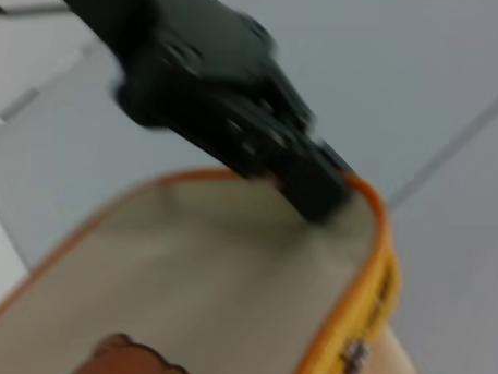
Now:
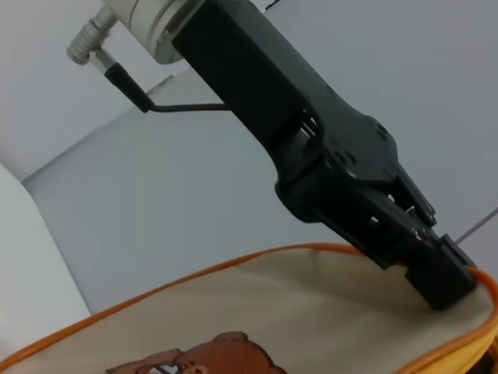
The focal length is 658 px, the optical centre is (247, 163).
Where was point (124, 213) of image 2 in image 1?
[66, 180]
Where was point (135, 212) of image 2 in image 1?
[77, 178]
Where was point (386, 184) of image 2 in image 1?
[248, 85]
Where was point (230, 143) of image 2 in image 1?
hidden
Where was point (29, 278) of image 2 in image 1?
out of view
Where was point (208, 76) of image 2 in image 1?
out of view
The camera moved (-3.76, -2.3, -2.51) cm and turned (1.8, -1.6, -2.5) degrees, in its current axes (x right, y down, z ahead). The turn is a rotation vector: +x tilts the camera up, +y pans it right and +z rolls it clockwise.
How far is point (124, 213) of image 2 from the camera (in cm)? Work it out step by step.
In image 1: (66, 180)
Lens distortion: small
With the camera's turn undone = (66, 180) rotated by (-1.8, 1.6, 2.5) degrees = (84, 193)
Parallax in x = 84 − 124 = -40 px
Pixels from centre = 84 − 247 = -163 px
Depth = (focal length × move right − pixels from centre × move ahead) / parallax = (658 × (-3.76) − (-163) × (-2.51)) / (-40) = (-2474.08 − 409.13) / (-40) = -2883.21 / (-40) = 72.1 cm
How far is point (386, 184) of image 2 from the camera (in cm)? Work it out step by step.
In image 1: (248, 85)
Lens distortion: small
With the camera's turn undone = (248, 85) rotated by (-1.8, 1.6, 2.5) degrees = (269, 106)
Parallax in x = 269 − 386 = -117 px
Pixels from centre = 269 − 247 = 22 px
Depth = (focal length × move right − pixels from centre × move ahead) / parallax = (658 × (-3.76) − 22 × (-2.51)) / (-117) = (-2474.08 − (-55.22)) / (-117) = -2418.86 / (-117) = 20.7 cm
